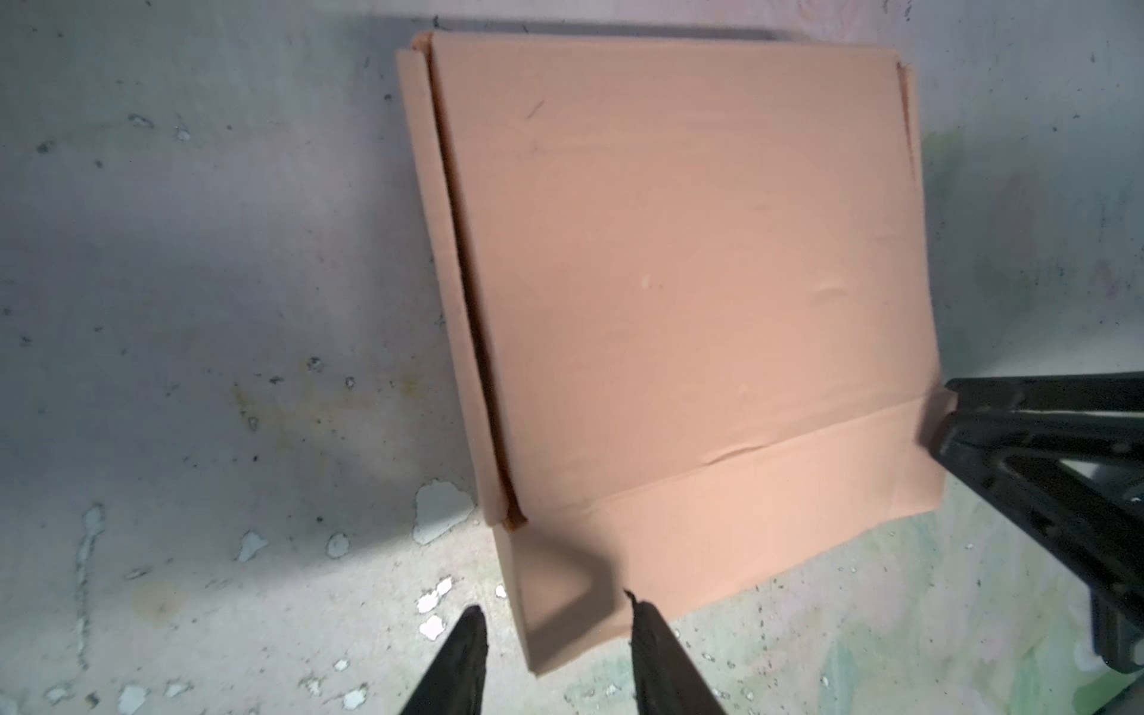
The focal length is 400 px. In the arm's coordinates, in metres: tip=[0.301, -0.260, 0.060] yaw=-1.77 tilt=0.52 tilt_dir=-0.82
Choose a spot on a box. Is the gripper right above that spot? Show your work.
Box: at (673, 195)
Going straight down, the gripper lands at: (556, 604)
Gap right in the image: about 0.033 m
Gap up in the image: about 0.095 m
Image right, in the arm's axes = (cos(yaw), sin(yaw)) = (cos(-1.77), sin(-1.77)) = (-0.198, -0.980)
Image up, in the arm's axes = (-sin(yaw), cos(yaw)) = (0.980, -0.198)
Move = gap right * image right + gap up * image up = 0.033 * (-0.198, -0.980) + 0.095 * (0.980, -0.198) = (0.087, -0.051) m
Goal = tip + move = (0.301, -0.260) + (0.087, -0.051) = (0.388, -0.311) m
Distance to move = sqrt(0.087^2 + (-0.051)^2) = 0.101 m
Lined up (within 0.02 m)? 0.101 >= 0.02, so no
